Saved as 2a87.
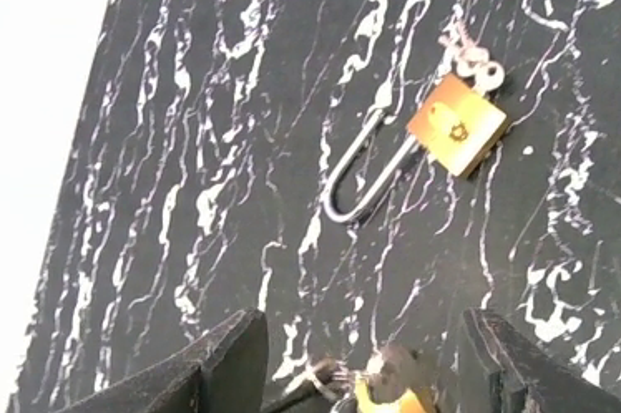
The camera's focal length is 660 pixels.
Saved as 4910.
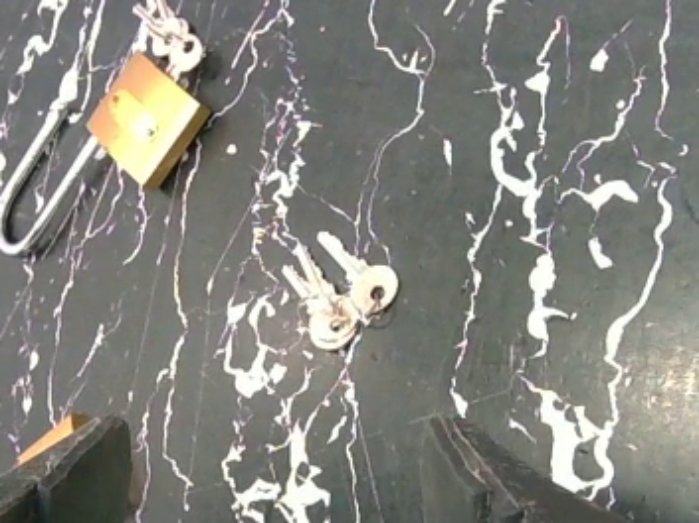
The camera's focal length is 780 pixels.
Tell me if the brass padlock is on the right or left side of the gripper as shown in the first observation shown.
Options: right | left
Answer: right
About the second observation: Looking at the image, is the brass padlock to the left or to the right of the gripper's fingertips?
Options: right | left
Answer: left
